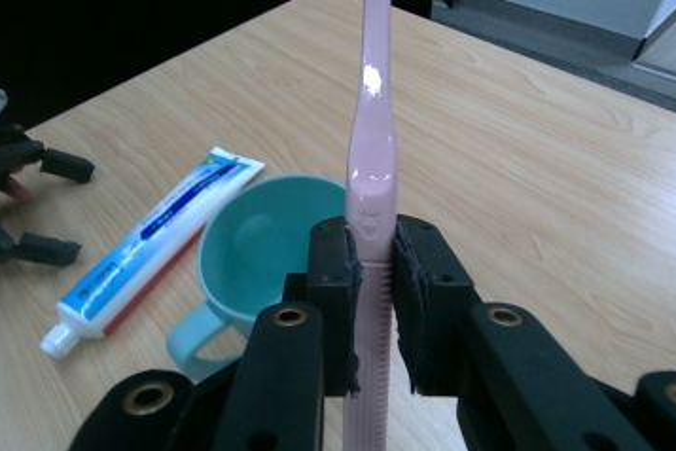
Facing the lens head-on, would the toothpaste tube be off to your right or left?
right
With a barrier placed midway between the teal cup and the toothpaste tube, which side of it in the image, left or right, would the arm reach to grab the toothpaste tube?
left
